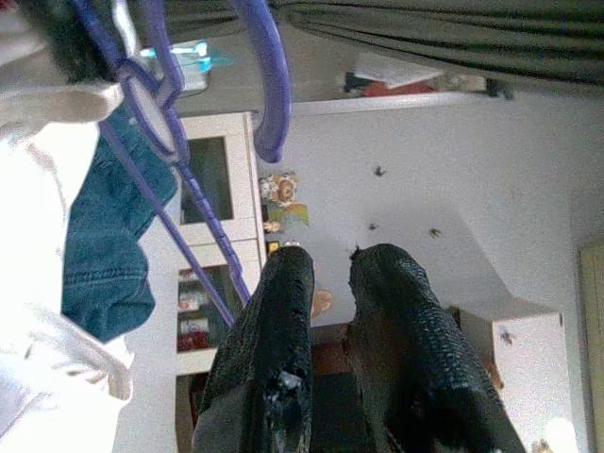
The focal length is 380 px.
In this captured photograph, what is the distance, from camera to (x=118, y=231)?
34.8cm

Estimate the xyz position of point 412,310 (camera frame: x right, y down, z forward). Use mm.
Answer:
(20, 16, 69)

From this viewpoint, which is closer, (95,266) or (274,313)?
(274,313)

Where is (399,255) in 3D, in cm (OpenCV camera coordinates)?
(2.3, 0.8, 8.8)

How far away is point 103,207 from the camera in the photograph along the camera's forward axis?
0.339 m

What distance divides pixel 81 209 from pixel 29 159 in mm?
86

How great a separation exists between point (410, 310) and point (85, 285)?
31.3 cm

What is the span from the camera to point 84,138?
1.005ft

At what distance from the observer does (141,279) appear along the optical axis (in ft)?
1.208

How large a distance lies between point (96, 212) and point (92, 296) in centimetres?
7.1

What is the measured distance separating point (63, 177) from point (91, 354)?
0.125 meters

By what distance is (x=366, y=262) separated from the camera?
0.087 m

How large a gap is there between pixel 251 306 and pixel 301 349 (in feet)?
0.048

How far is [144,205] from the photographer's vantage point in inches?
19.20

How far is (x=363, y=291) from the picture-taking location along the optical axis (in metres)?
0.083

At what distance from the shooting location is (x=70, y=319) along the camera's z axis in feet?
1.026

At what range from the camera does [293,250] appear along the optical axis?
9.9 centimetres

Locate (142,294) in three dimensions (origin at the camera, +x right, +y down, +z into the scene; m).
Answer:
(-0.162, 0.075, 0.388)

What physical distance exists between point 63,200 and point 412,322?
279mm
